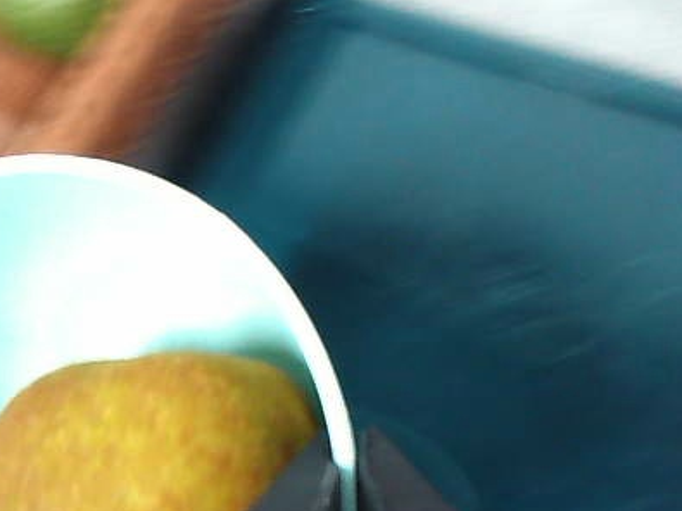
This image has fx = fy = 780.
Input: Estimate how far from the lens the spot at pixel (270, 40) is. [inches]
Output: 11.7
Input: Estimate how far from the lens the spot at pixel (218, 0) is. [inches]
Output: 11.7
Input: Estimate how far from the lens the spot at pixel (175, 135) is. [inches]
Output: 11.6
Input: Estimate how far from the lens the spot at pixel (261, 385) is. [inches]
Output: 5.5
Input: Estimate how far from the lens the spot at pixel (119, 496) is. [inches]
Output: 4.9
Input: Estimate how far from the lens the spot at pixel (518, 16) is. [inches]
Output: 11.0
